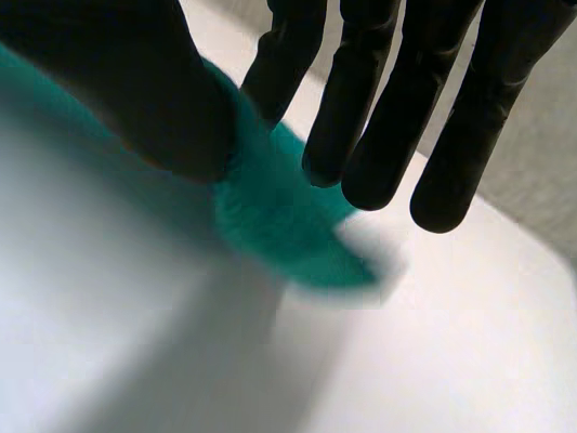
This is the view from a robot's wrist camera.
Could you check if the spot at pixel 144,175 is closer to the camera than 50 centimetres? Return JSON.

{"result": true}

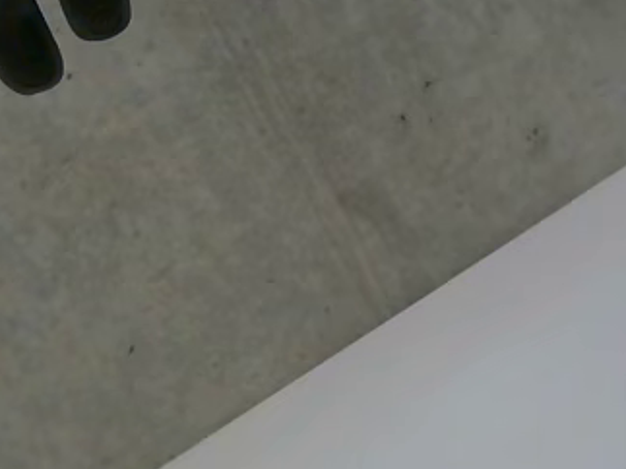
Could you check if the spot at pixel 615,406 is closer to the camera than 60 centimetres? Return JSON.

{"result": true}

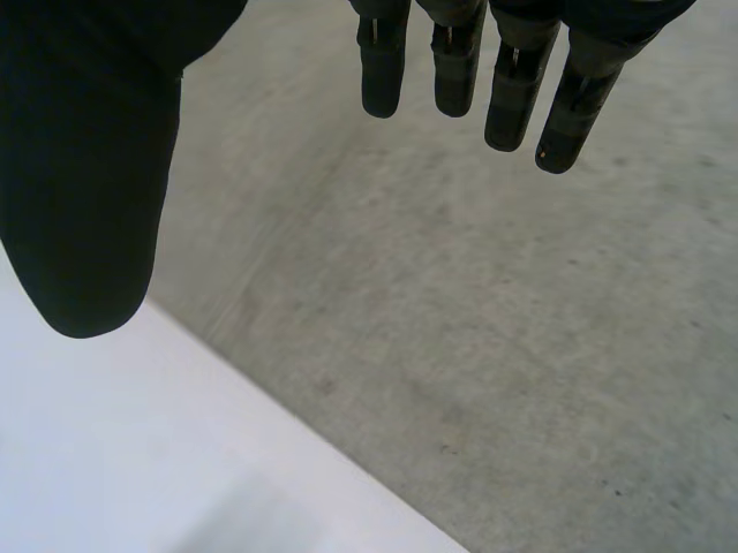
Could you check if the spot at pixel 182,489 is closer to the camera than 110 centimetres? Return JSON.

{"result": true}

